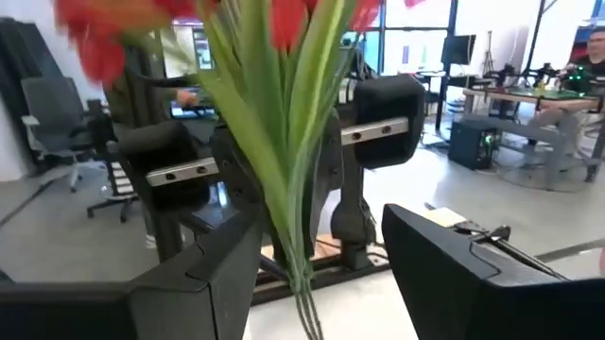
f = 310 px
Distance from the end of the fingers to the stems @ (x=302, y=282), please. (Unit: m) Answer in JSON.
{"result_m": 0.046}
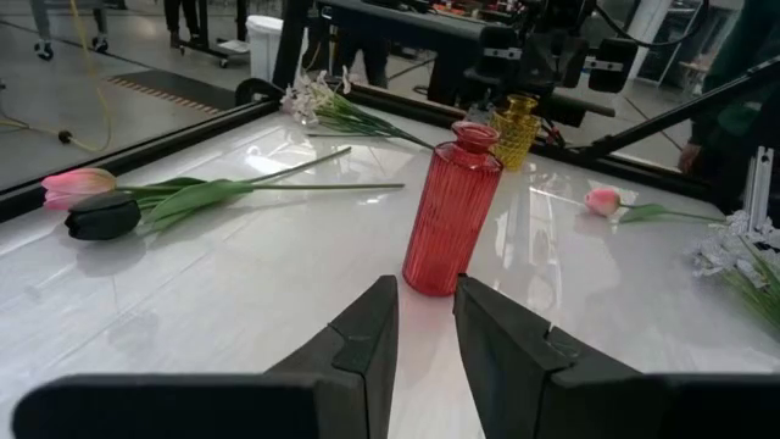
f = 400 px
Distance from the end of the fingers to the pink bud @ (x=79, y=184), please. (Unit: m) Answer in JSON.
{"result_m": 0.316}
